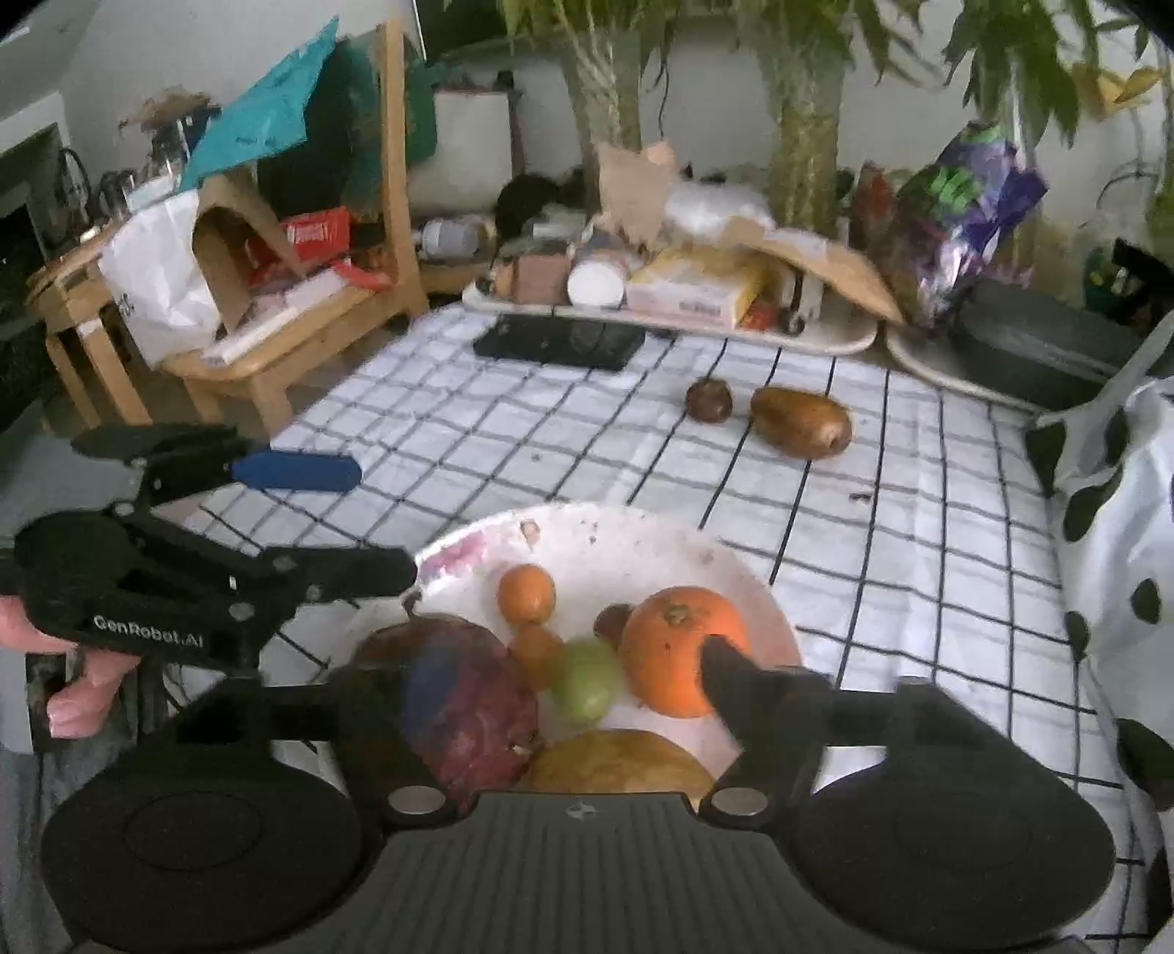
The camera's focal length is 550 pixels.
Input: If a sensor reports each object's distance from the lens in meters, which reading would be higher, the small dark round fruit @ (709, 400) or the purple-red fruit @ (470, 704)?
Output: the small dark round fruit
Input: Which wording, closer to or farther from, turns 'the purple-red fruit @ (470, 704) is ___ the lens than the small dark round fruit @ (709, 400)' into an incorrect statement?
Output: farther from
